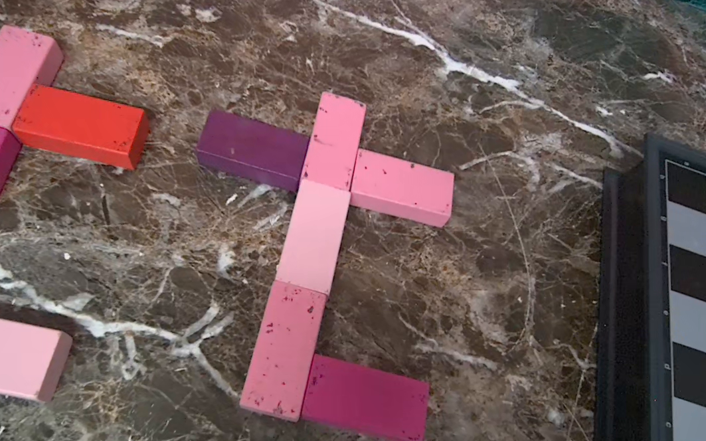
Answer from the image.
Checking: how far is point [66, 198] from my camera right now?
(A) 9.3 in (B) 20.2 in (C) 29.8 in (D) 13.7 in
(A)
Report the point-to-point distance between point [598, 64] and point [66, 198].
(A) 27.5 in (B) 8.2 in (C) 15.1 in
(C)
Give me the depth of point [152, 4].
(A) 12.0 in (B) 20.4 in (C) 7.0 in
(A)
Is point [145, 375] nearer to the camera than point [415, 335], or the other way round?
(A) point [415, 335] (B) point [145, 375]
(B)
which is deeper point [568, 327] or point [598, 64]
(A) point [598, 64] (B) point [568, 327]
(A)
Quick one: depth of point [451, 141]?
(A) 12.1 in (B) 8.0 in
(A)
How far is point [451, 141] away from point [145, 375]?
(A) 8.9 in (B) 17.4 in (C) 33.7 in
(A)
